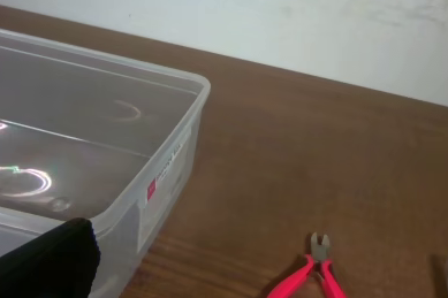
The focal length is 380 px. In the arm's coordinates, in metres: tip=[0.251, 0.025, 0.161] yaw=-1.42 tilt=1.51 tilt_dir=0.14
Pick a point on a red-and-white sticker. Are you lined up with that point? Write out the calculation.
Red-and-white sticker: pixel (153, 186)
Going straight down, the gripper lands: below the image
Gap right in the image: about -0.065 m
Gap up in the image: about 0.121 m
Image right, in the arm's axes = (cos(yaw), sin(yaw)) = (cos(-1.42), sin(-1.42)) = (0.150, -0.989)
Image up, in the arm's axes = (-sin(yaw), cos(yaw)) = (0.989, 0.150)
Move = gap right * image right + gap up * image up = -0.065 * (0.150, -0.989) + 0.121 * (0.989, 0.150) = (0.110, 0.082) m
Target = tip + move = (0.251, 0.025) + (0.110, 0.082) = (0.361, 0.107) m
Length of the move = sqrt(0.110^2 + 0.082^2) = 0.137 m
Lined up (within 0.02 m)? 0.137 >= 0.02, so no
